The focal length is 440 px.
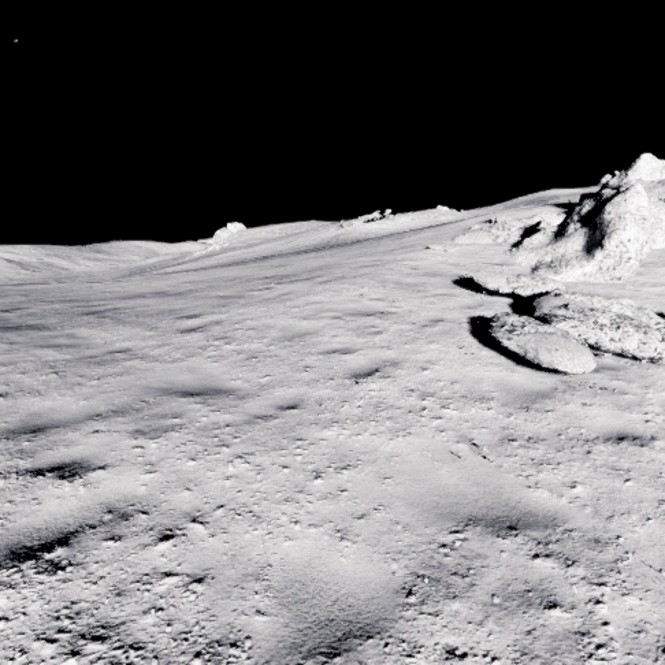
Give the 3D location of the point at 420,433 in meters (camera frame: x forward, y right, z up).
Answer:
(4.74, 0.99, -1.13)

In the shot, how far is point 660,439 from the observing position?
15.4ft

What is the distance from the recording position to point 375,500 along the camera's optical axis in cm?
365

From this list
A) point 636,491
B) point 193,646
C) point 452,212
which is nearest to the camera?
point 193,646

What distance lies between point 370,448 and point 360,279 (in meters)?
7.46

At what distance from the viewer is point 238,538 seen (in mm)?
3242

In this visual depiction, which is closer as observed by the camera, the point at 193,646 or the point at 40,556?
the point at 193,646

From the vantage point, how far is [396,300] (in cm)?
987

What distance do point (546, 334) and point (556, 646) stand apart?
490 cm

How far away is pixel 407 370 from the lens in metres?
6.27

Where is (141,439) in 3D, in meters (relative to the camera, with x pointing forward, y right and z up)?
(4.66, -1.97, -1.13)

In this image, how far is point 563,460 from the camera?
168 inches

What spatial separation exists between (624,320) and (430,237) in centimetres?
1101

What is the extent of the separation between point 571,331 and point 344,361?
3852mm

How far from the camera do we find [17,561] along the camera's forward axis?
10.1 ft

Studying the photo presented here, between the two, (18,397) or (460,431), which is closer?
(460,431)

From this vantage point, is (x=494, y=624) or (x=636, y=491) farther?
(x=636, y=491)

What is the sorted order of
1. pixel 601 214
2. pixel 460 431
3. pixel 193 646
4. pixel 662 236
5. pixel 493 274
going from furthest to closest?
pixel 662 236, pixel 601 214, pixel 493 274, pixel 460 431, pixel 193 646

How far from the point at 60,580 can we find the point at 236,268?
15535 mm

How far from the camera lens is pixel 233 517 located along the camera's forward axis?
136 inches

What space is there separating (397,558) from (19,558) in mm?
2623

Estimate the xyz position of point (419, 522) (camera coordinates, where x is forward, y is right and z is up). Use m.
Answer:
(3.39, 0.71, -1.53)

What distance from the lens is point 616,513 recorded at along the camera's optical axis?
3.47 metres
